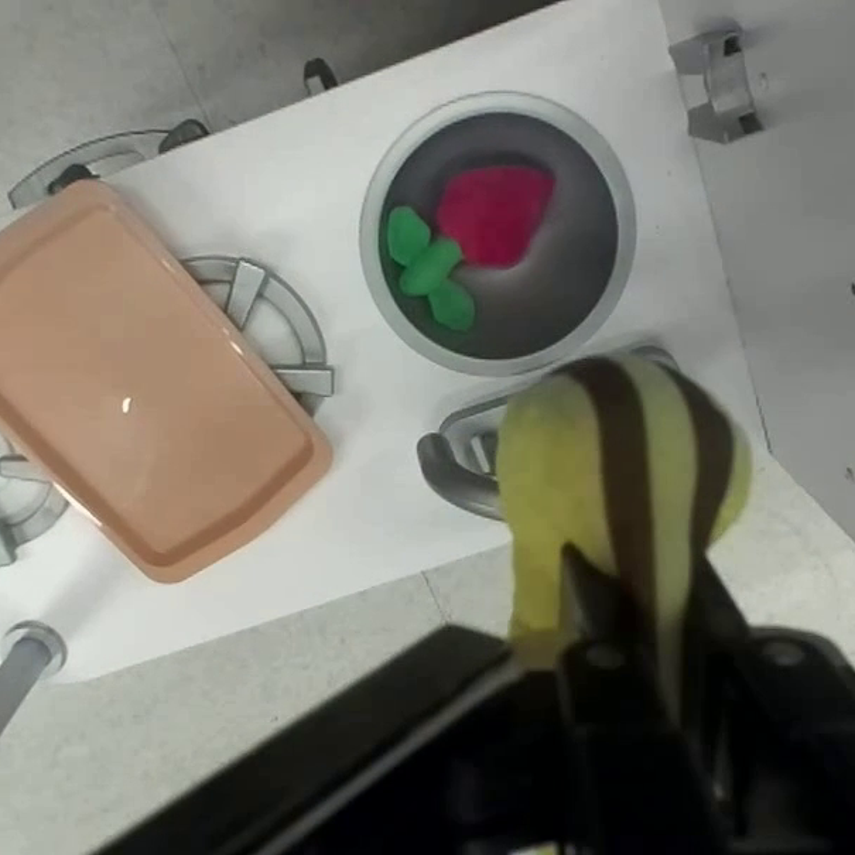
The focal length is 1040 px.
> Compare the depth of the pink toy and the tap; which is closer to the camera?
tap
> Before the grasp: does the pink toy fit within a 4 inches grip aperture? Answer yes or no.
Yes.
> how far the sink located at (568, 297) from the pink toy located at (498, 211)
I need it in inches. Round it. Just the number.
3
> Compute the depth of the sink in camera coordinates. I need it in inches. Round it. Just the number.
25
